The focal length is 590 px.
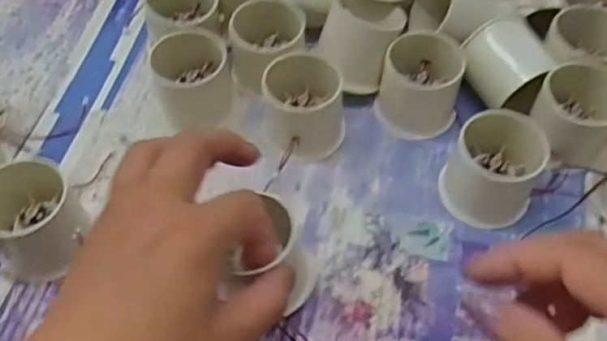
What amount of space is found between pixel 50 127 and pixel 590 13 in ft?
1.239

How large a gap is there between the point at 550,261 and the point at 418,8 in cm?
26.6

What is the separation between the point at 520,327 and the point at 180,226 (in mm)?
138

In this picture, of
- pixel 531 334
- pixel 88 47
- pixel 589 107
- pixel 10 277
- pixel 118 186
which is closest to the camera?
pixel 531 334

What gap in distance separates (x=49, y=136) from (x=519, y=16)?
33.5 cm

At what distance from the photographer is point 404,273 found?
348 millimetres

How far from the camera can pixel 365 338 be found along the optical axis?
1.067ft

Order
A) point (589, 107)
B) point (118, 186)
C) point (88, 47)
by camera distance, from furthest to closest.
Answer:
point (88, 47)
point (589, 107)
point (118, 186)

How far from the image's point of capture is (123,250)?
237mm

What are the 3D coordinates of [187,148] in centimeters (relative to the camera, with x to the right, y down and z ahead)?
(-5.4, -1.0, 27.3)

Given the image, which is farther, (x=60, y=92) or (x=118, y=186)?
(x=60, y=92)

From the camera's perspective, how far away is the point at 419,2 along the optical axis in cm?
43.1

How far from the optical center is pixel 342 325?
32.9 centimetres

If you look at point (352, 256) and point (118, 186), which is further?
point (352, 256)

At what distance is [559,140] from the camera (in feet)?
1.225

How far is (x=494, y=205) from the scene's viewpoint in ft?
1.173

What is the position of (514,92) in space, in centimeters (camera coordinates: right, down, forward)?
(13.5, -5.0, 37.8)

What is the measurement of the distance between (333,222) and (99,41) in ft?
0.782

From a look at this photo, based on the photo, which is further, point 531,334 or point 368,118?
point 368,118

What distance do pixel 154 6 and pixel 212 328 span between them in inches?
10.14

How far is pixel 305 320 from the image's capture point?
329 millimetres

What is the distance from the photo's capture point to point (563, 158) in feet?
1.238

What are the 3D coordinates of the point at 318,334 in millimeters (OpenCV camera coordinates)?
(8, 91, 325)
